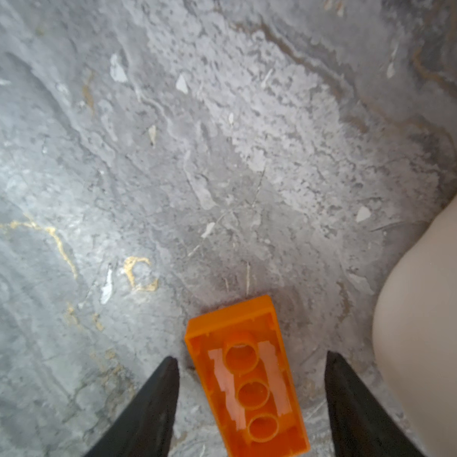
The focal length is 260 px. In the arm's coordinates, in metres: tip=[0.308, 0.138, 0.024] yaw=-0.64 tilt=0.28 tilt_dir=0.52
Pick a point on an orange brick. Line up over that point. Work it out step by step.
Orange brick: pixel (234, 343)
Spot straight below the gripper: (245, 369)
Offset right in the picture ≈ -0.004 m
Offset up in the picture ≈ 0.012 m
Picture right, in the arm's axes = (cos(yaw), sin(yaw)) = (cos(-0.64), sin(-0.64)) = (0.802, -0.597)
Picture up, in the arm's axes = (-sin(yaw), cos(yaw)) = (0.597, 0.802)
Move = offset right · picture right + offset up · picture up = -0.004 · (0.802, -0.597) + 0.012 · (0.597, 0.802) = (0.004, 0.012) m
New position = tip + move = (0.308, 0.138) + (0.004, 0.012) = (0.312, 0.150) m
Length of the move = √(0.004² + 0.012²) = 0.013 m
Already lined up (within 0.02 m)? 0.013 < 0.02, so yes
